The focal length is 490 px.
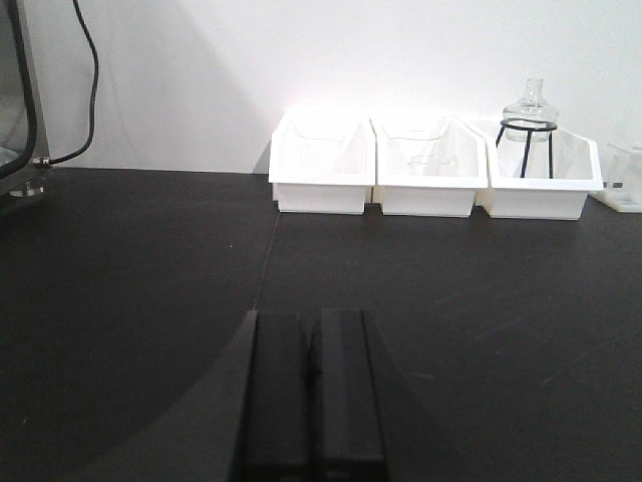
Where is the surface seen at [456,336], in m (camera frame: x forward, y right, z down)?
(0.453, 0.134, 0.106)

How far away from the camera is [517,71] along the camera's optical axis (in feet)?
2.798

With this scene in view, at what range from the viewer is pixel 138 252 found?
60.2 centimetres

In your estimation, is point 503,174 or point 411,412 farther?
point 503,174

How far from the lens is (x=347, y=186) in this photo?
71.1 centimetres

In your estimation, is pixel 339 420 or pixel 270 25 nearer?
pixel 339 420

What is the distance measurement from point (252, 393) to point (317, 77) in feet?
2.711

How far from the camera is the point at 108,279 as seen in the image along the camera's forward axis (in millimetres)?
537

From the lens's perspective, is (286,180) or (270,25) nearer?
(286,180)

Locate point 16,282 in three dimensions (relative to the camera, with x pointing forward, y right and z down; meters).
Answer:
(0.528, -0.307, 0.066)

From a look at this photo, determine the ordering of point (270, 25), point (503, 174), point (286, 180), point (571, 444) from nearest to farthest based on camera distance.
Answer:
point (571, 444), point (286, 180), point (503, 174), point (270, 25)

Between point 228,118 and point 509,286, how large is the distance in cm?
56.7

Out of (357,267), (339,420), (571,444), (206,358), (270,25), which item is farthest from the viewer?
(270,25)

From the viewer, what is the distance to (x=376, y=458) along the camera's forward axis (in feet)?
0.233

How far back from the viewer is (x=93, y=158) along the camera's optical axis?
927 mm

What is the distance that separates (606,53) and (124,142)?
33.38 inches

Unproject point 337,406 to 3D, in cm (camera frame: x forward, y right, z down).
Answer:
(8.2, 0.5, 3.1)

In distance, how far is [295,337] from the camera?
0.104m

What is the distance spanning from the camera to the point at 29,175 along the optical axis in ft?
2.507

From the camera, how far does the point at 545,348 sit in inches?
17.28

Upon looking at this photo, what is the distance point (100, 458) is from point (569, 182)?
2.141ft

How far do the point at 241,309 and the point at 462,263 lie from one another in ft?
0.895

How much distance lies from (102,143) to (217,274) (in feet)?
1.637
